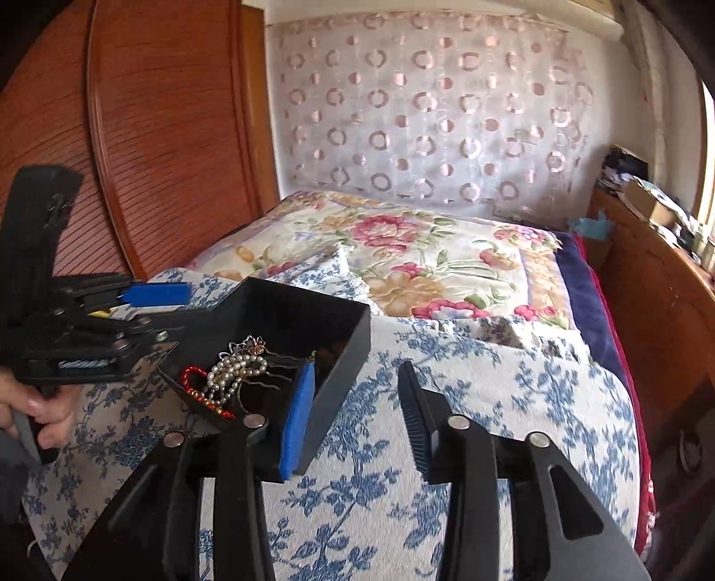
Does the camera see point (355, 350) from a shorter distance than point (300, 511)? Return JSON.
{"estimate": false}
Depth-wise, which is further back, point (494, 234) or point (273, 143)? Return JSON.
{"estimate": "point (273, 143)"}
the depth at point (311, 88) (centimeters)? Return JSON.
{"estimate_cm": 158}
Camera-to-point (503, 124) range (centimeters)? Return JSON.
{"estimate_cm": 133}
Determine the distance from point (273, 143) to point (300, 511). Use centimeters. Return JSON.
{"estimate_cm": 242}
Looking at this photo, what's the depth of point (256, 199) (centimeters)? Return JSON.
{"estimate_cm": 127}
